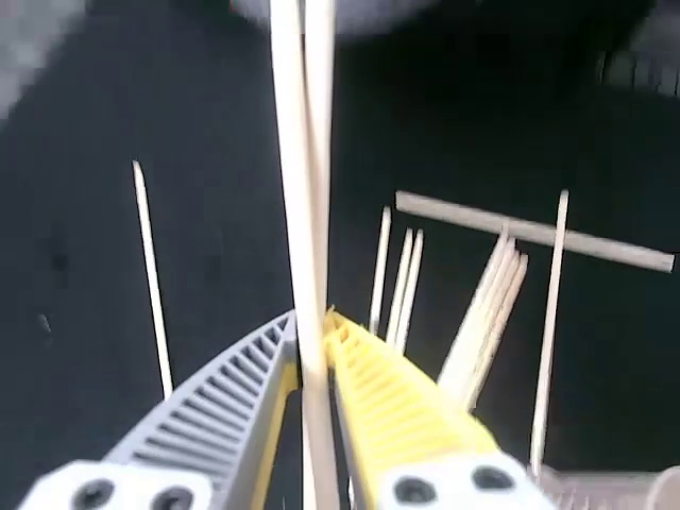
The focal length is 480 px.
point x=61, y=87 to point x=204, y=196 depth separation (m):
0.061
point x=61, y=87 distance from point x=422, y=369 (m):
0.417
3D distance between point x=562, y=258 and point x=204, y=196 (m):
0.283
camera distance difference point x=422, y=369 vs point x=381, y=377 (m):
0.223
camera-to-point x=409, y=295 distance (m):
0.353
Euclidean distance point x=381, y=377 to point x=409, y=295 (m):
0.251
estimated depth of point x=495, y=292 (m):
0.349
